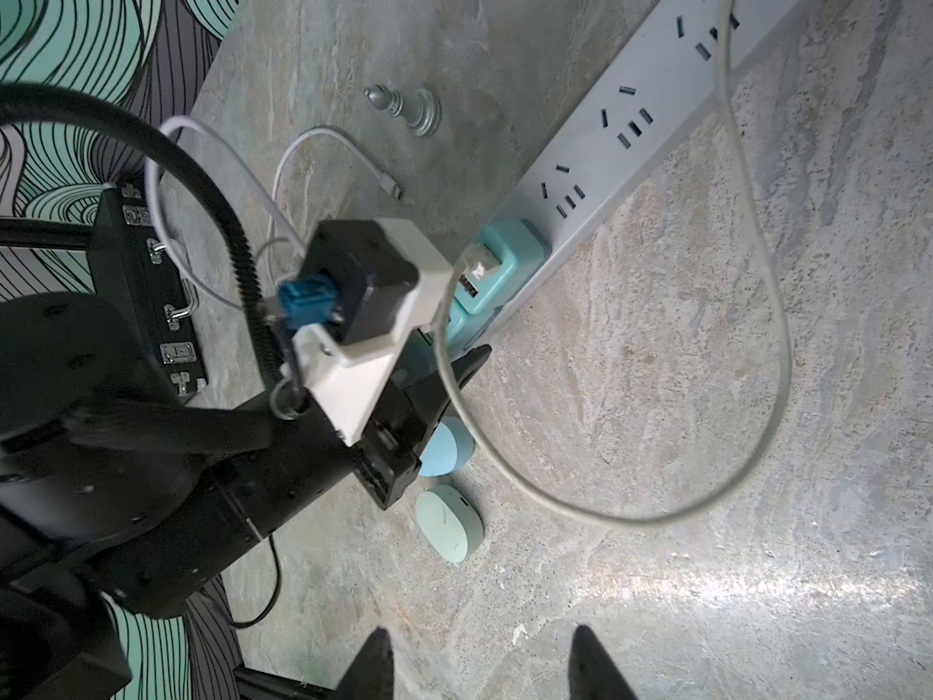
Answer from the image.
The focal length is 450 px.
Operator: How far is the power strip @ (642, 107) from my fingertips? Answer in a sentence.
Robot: The power strip @ (642, 107) sits 229 mm from the gripper's fingertips.
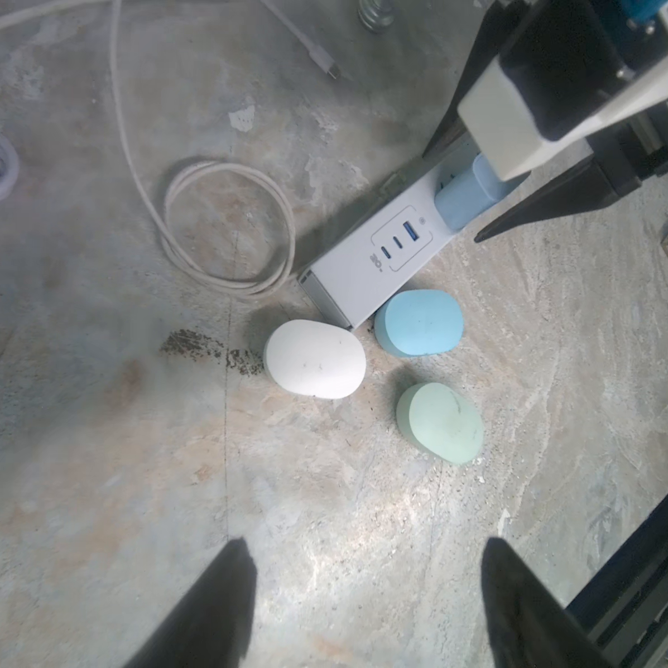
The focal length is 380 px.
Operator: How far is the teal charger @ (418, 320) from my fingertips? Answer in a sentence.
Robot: The teal charger @ (418, 320) sits 161 mm from the gripper's fingertips.
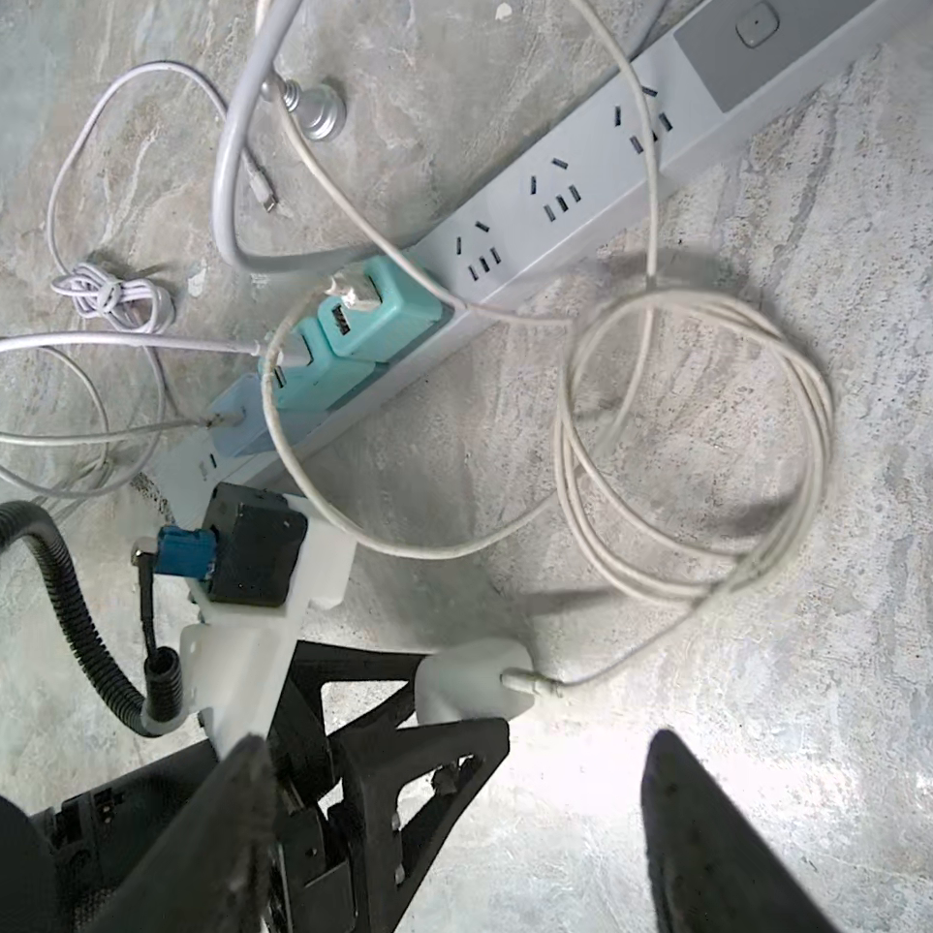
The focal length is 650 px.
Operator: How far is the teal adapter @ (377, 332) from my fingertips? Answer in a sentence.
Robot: The teal adapter @ (377, 332) sits 201 mm from the gripper's fingertips.
